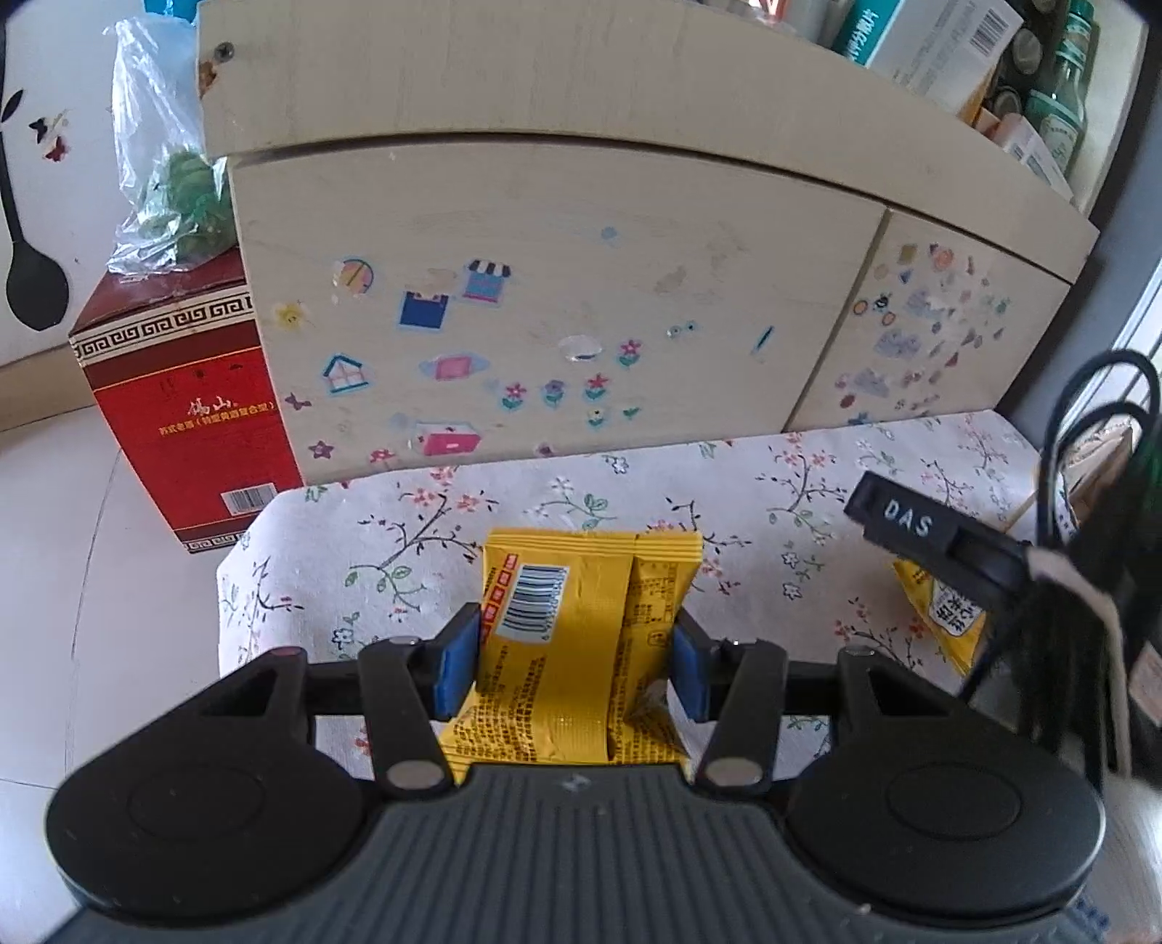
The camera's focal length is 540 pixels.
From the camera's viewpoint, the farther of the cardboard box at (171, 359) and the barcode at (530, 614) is the cardboard box.
